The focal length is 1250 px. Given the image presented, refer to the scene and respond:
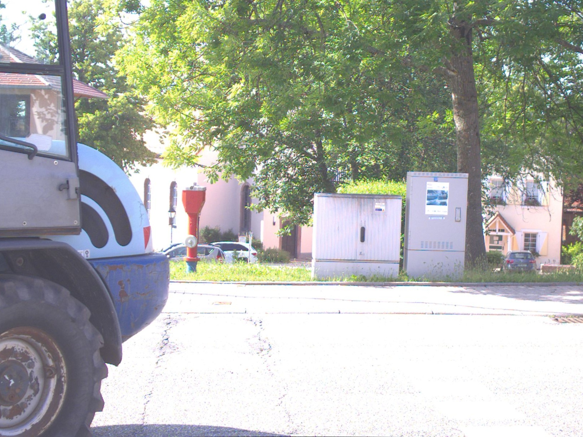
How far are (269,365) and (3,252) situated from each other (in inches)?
178

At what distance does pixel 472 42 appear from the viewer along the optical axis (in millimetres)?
16502

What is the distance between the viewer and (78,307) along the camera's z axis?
6093 millimetres

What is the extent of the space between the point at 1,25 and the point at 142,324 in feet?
5.33

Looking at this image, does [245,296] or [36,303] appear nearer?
[36,303]

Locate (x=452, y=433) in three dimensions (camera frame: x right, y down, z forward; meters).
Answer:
(0.98, 1.30, 7.63)

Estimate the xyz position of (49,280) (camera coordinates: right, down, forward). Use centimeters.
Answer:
(-124, 32, 641)

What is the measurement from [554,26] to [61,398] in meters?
11.0

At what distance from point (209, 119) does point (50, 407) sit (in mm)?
10984

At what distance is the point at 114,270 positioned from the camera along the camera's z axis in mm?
6205

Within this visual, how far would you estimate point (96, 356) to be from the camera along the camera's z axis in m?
6.21

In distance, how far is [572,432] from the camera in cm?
757

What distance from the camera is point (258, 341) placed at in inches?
452

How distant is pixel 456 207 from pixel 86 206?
10.5 meters

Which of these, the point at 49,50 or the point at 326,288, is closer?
the point at 49,50

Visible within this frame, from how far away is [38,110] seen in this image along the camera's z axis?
603 cm

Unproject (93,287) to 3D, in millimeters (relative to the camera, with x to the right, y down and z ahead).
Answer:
(-1017, 352, 6427)

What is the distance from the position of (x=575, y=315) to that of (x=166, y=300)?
8066 millimetres

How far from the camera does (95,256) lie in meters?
6.15

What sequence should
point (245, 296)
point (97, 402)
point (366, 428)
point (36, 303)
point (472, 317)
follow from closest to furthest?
point (36, 303) < point (97, 402) < point (366, 428) < point (472, 317) < point (245, 296)

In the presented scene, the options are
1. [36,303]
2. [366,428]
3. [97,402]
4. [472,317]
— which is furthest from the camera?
[472,317]

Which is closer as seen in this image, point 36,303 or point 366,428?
point 36,303

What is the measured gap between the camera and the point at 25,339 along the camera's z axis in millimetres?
5748
